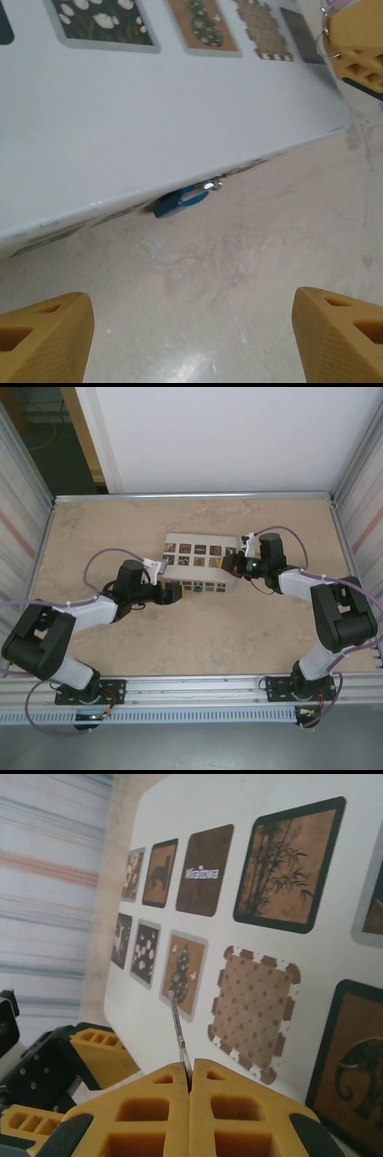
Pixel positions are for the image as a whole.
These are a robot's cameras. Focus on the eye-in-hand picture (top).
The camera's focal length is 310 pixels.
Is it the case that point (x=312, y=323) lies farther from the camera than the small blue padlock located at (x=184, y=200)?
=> no
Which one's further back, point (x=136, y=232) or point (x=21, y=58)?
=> point (x=136, y=232)
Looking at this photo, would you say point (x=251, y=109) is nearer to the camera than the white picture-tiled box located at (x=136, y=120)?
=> no
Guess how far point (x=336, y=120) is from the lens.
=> ~196 millimetres
